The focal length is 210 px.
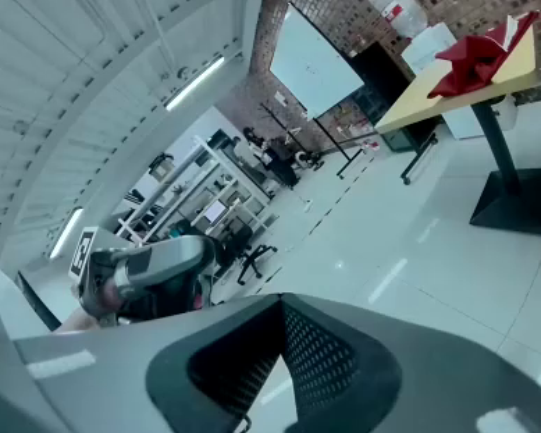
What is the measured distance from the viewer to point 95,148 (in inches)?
105.35

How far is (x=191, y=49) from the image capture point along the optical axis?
2.53 meters

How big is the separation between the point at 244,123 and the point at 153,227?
2.93 m

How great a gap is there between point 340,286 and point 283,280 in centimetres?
77.3

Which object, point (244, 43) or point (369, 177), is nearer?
point (369, 177)

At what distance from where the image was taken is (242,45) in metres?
3.08

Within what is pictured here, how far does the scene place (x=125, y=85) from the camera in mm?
2156

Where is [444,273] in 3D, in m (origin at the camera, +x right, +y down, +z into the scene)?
(0.859, 0.308, 0.856)

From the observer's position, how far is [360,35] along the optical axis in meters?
1.48

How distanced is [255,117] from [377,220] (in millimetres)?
3938

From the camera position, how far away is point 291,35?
1.45 meters

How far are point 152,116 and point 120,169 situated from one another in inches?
45.14

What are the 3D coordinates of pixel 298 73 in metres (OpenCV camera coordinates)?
(0.277, -1.488, 1.881)

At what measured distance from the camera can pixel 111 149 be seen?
3106 millimetres

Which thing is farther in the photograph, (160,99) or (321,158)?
(321,158)

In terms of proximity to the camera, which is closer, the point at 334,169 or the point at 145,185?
the point at 334,169

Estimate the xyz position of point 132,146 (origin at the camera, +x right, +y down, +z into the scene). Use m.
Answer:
(-2.485, -1.187, 3.297)

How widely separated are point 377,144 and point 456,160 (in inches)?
43.77

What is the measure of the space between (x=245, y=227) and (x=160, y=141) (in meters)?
2.35

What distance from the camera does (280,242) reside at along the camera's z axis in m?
2.78

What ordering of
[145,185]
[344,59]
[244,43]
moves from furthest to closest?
[145,185] > [244,43] > [344,59]

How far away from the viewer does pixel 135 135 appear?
3.26 meters

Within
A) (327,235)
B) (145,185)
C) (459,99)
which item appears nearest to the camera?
(459,99)
